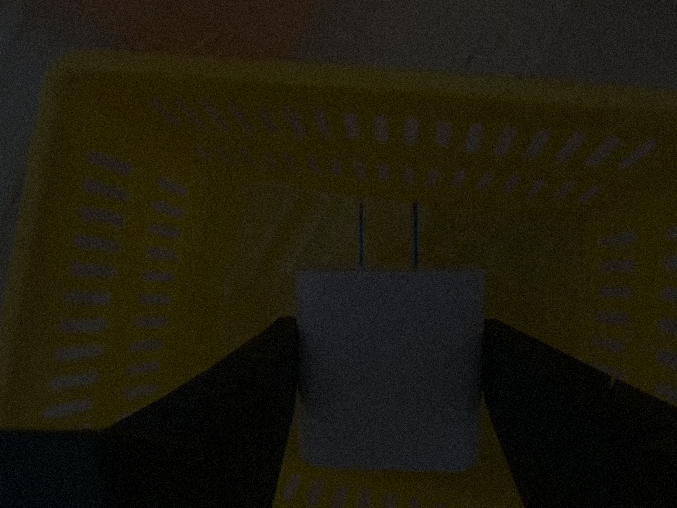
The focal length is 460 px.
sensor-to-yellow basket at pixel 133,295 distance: 5.1 inches.
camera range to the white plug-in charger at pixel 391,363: 4.0 inches.
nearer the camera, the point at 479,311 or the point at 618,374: The point at 479,311.
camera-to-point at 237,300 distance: 6.0 inches.
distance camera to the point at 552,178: 4.7 inches.
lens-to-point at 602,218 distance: 5.3 inches.
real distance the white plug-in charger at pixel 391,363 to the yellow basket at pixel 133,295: 3.1 inches.
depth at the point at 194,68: 3.9 inches.
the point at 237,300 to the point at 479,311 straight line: 3.3 inches.
